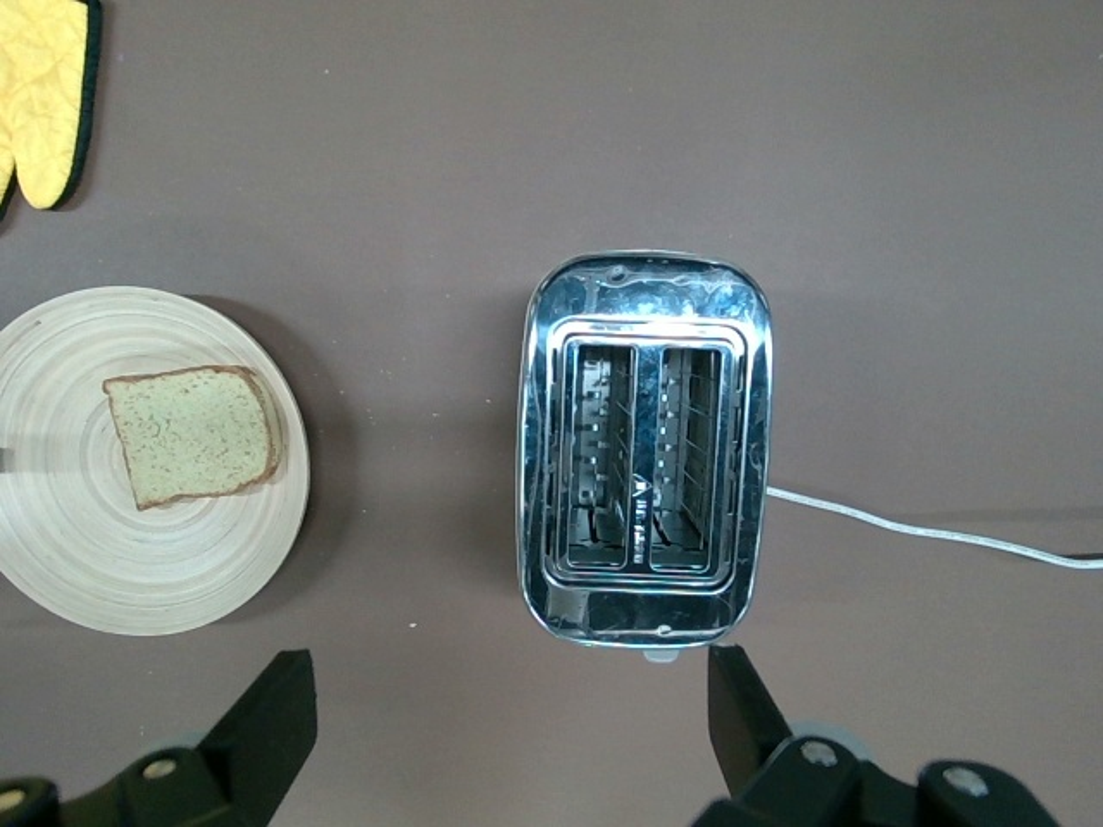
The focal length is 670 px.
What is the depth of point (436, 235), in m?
0.576
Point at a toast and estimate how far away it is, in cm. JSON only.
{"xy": [190, 435], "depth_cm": 57.9}
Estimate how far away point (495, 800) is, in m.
0.628
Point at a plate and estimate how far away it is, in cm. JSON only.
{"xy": [71, 569], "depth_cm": 59.1}
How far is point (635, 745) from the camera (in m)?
0.619
